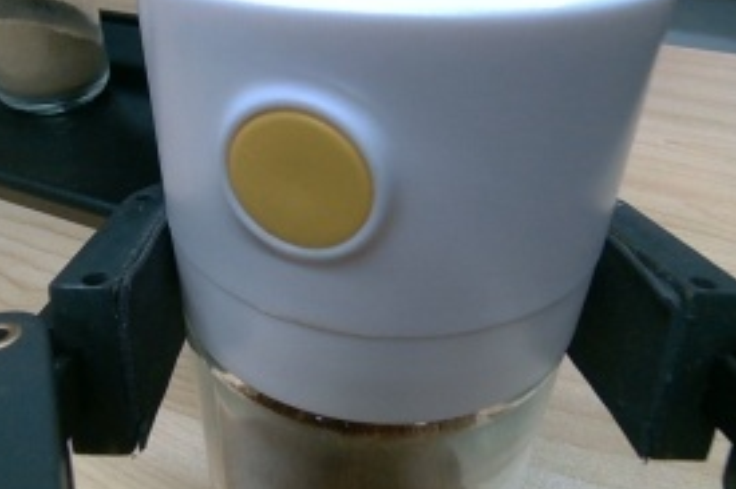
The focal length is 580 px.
> I'd like to know the width of the round yellow button. In inches, please. Number only.
0.5
> At what distance from the camera does the round yellow button appear? In inches, please. Number only.
1.8
